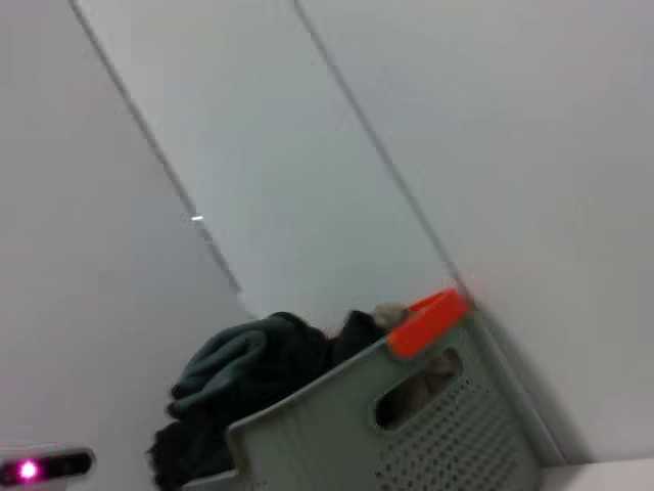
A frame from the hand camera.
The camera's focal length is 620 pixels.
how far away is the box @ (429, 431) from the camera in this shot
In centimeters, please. 52.4 cm
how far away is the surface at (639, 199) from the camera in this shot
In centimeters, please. 45.4 cm
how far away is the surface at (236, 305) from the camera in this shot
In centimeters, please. 89.2 cm
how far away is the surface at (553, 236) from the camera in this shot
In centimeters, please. 51.3 cm
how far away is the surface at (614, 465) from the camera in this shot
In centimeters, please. 54.9 cm
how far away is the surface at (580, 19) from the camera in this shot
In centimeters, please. 43.7 cm
